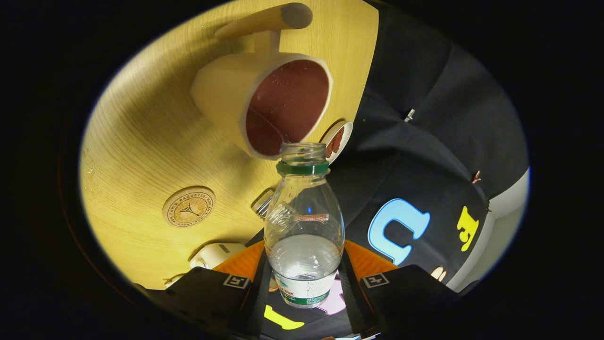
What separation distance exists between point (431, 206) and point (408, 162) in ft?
1.035

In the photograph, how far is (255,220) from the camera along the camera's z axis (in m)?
0.515

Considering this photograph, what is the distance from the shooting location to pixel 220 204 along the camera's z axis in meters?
0.303

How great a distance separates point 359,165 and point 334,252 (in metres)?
0.704

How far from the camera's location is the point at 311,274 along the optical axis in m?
0.090

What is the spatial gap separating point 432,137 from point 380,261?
108.4 centimetres

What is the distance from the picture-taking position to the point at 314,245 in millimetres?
90

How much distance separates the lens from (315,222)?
9.1cm

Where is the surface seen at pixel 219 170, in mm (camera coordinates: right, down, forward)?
(-155, -13, 248)

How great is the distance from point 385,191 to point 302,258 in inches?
27.04

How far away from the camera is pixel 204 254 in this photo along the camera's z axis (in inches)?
9.98

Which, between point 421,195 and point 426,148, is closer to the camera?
point 421,195

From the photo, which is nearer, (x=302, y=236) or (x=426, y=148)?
(x=302, y=236)

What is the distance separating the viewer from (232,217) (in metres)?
0.379

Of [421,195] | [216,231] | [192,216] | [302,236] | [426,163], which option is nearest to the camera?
[302,236]

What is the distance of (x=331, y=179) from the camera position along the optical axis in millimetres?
708

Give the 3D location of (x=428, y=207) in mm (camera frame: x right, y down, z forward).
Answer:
(638, 186, 604)
